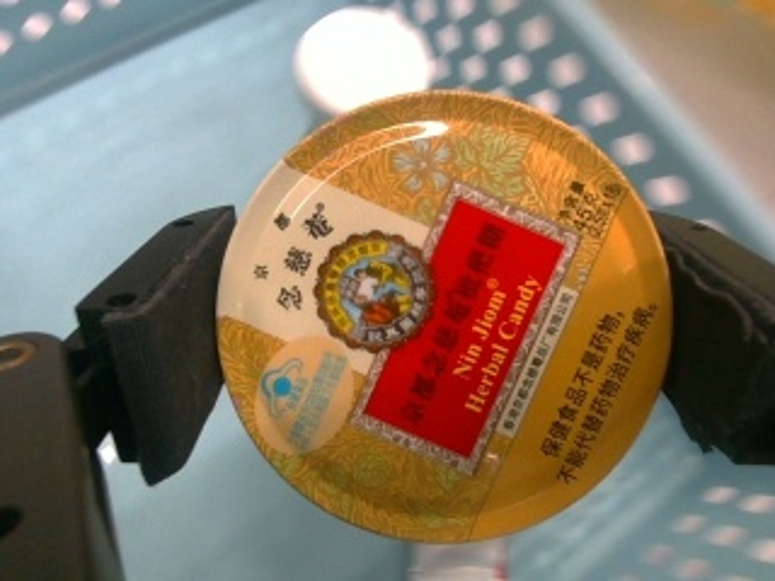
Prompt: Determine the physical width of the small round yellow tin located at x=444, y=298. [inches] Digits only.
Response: 2.4

